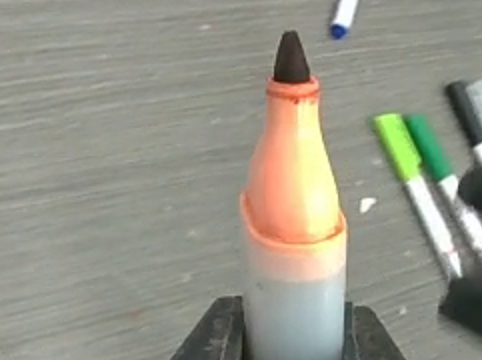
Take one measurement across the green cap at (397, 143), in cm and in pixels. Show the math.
Actual span ≈ 4.0 cm
Edges: (385, 114), (412, 179)
Span in the image = √((412 − 385)² + (179 − 114)²) = 70 px
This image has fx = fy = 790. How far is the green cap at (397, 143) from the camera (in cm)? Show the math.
Depth = focal length × actual span / span in the image = 790 × 4.0 / 70 = 45.1 cm
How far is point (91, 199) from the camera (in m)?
0.370
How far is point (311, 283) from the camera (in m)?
0.109
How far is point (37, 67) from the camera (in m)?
0.372
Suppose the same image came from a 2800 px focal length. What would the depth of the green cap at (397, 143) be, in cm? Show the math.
Depth = focal length × actual span / span in the image = 2800 × 4.0 / 70 = 160.0 cm
